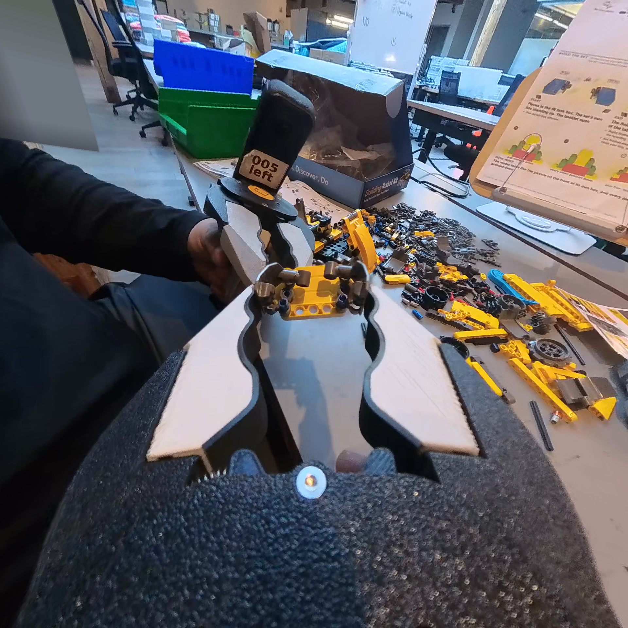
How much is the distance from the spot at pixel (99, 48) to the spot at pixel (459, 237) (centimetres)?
532.7

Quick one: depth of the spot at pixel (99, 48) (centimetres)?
339.6

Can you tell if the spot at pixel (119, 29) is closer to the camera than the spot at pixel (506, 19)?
Yes

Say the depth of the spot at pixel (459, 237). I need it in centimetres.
49.2

